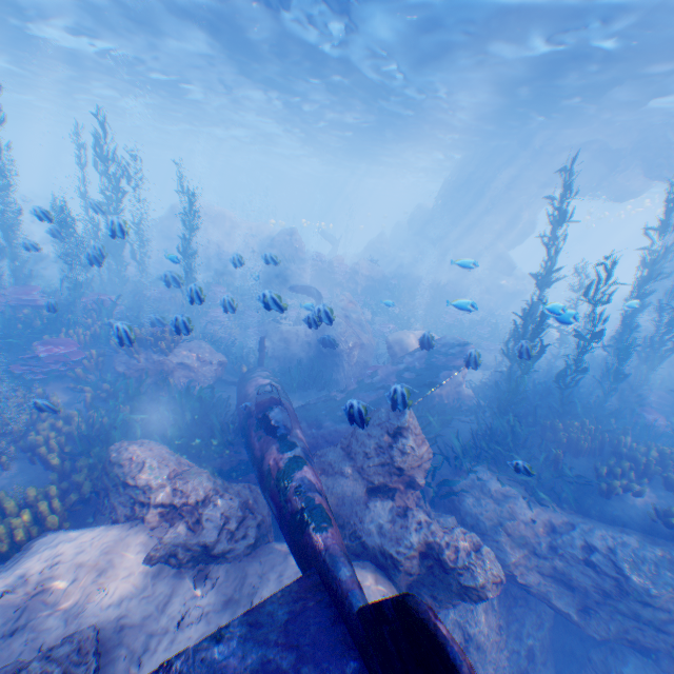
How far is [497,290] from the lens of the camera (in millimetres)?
28156

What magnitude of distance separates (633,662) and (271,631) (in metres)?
8.50

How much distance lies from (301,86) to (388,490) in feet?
73.4

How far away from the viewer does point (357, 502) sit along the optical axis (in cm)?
620

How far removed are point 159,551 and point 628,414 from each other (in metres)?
14.3

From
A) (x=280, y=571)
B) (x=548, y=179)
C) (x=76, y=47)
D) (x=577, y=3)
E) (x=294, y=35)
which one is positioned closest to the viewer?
(x=280, y=571)

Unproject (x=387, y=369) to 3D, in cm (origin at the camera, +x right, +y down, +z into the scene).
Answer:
(159, 102, 1073)

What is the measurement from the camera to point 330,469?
6734 mm

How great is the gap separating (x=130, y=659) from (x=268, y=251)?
70.6ft

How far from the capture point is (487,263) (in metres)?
30.2

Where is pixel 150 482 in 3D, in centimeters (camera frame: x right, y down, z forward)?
(-313, 244, 564)

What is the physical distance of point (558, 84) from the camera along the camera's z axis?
50.1 feet

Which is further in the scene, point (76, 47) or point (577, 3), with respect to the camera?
point (76, 47)

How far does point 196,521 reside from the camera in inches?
215

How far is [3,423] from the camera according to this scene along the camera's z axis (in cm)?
759

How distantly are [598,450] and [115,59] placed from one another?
29872mm

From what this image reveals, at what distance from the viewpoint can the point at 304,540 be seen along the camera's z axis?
4238mm

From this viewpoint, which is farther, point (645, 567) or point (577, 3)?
point (577, 3)

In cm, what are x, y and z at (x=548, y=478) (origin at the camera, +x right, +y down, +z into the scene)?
(517, 347, 825)

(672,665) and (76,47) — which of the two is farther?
(76,47)

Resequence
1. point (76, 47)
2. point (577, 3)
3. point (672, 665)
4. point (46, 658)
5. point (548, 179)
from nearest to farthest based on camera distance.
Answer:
1. point (46, 658)
2. point (672, 665)
3. point (577, 3)
4. point (76, 47)
5. point (548, 179)

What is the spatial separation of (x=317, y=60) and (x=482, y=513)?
64.8 ft

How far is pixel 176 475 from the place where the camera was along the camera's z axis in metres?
5.86
